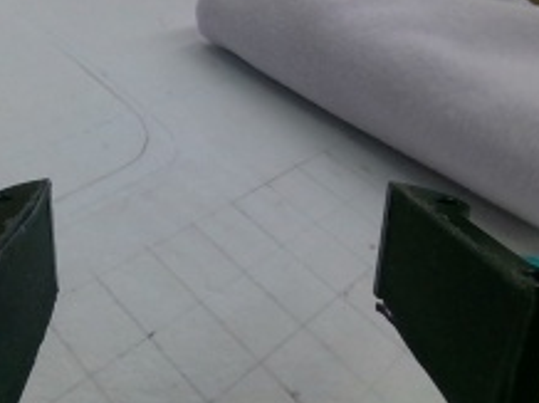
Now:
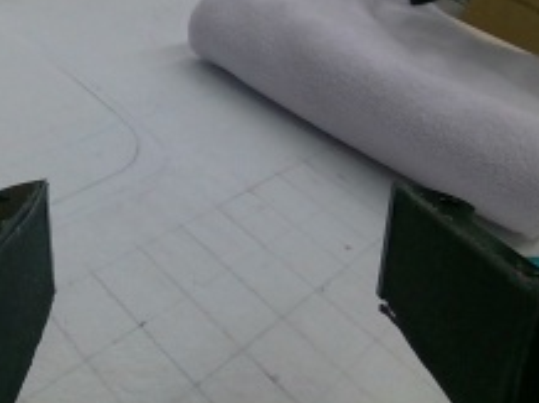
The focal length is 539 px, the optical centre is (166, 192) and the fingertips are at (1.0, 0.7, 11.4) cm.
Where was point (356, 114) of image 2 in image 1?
[379, 104]
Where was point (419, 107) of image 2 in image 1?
[444, 104]
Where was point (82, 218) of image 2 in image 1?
[87, 217]
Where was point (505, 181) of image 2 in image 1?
out of view
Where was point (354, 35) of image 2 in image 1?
[372, 20]
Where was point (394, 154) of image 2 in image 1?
[420, 149]
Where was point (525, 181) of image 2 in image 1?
out of view
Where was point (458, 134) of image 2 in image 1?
[489, 134]
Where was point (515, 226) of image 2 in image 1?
out of view
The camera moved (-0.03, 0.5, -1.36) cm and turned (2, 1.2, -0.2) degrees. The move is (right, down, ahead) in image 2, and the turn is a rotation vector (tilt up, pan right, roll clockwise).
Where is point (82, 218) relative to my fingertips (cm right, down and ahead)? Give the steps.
Match in image 1: (87, 217)
Lens distortion: small
Without the rotation = (87, 217) rotated by (-2, -1.2, 0.2) degrees = (75, 236)
Parallax in y = 236 - 218 = 18 px
Pixels from centre = 236 - 192 = 44 px
Depth = (focal length × move down - pixels from centre × move ahead) / parallax = (539 × 0.5 - 44 × (-1.36)) / 18 = (269.5 - (-59.84)) / 18 = 329.34 / 18 = 18.3 cm
Right of the camera = (x - centre x) × depth / focal length = (82 - 166) × 18.3 / 539 = -2.9 cm
Down from the camera = (y - centre y) × depth / focal length = (218 - 192) × 18.3 / 539 = 0.9 cm
Offset = (right, down, depth) - fingertips = (-2.9, 0.9, 18.3) - (1.0, 0.7, 11.4) = (-3.9, 0.2, 6.9) cm
Would closing now pinch that exact spot? no
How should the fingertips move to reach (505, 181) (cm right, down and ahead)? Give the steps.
Match in image 1: out of view, so can't triangulate
Depth ≈ 20.0 cm
Right of the camera = (x - centre x) × depth / focal length = (505 - 166) × 20.0 / 539 = 12.6 cm
Down from the camera = (y - centre y) × depth / focal length = (181 - 192) × 20.0 / 539 = -0.4 cm
Offset = (right, down, depth) - fingertips = (12.6, -0.4, 20.0) - (1.0, 0.7, 11.4) = (11.6, -1.1, 8.6) cm
Would closing now pinch that exact spot? no
